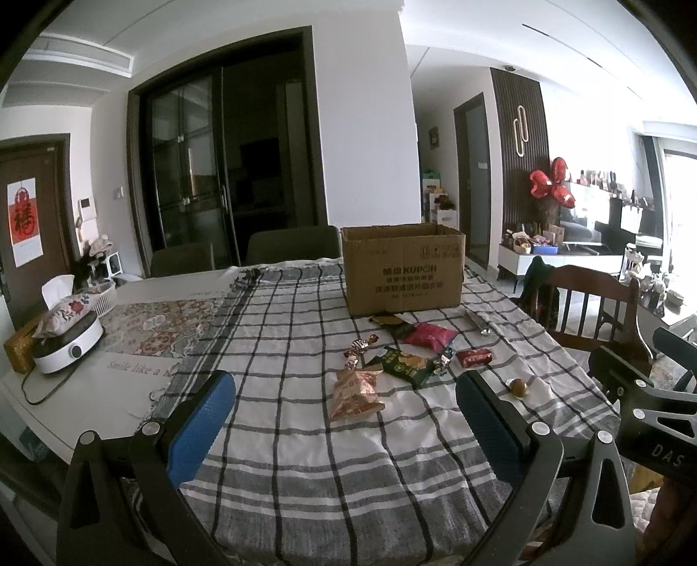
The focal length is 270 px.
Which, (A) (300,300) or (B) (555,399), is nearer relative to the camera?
(B) (555,399)

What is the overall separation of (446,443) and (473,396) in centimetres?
19.0

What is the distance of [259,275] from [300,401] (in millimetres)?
547

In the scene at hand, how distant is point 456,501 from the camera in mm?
169

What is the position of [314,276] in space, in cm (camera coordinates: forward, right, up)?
(76.4, -8.8, 5.6)

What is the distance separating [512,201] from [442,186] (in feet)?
6.030

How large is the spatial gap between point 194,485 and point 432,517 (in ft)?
0.759

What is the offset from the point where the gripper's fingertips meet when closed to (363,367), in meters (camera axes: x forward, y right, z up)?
(0.245, 0.027, -0.067)

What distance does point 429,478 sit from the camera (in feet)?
0.653

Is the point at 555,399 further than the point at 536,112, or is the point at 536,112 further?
the point at 536,112

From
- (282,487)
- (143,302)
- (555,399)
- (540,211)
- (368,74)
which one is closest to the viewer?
(282,487)

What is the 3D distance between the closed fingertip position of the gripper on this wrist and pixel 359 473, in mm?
159

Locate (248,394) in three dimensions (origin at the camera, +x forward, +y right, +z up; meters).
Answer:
(0.330, -0.131, -0.133)

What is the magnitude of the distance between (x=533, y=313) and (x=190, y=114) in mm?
2262

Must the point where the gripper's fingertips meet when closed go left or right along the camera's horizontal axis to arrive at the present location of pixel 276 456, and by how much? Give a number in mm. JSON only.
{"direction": "left", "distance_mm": 71}

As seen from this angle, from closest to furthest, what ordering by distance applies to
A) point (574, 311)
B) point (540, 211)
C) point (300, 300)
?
point (300, 300) < point (574, 311) < point (540, 211)

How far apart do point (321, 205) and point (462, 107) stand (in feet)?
8.776

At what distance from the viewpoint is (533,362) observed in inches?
12.69

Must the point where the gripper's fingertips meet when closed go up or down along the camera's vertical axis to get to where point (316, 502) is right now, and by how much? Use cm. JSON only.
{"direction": "down", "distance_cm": 15.0}

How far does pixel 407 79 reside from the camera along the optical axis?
48.65 inches

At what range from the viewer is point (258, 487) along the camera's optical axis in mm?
199

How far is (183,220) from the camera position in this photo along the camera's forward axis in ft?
5.617

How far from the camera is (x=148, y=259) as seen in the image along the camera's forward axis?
1729 millimetres

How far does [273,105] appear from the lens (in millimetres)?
1472

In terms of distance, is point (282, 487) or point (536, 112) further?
point (536, 112)

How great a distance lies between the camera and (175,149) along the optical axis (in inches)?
58.37

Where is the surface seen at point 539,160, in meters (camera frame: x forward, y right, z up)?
(1.966, 2.023, 1.410)
